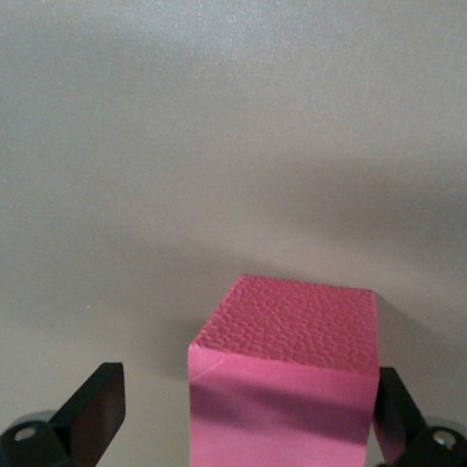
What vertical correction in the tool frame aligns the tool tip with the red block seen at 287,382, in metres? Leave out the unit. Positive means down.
-0.018
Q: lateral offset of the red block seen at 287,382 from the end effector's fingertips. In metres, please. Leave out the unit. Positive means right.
0.014
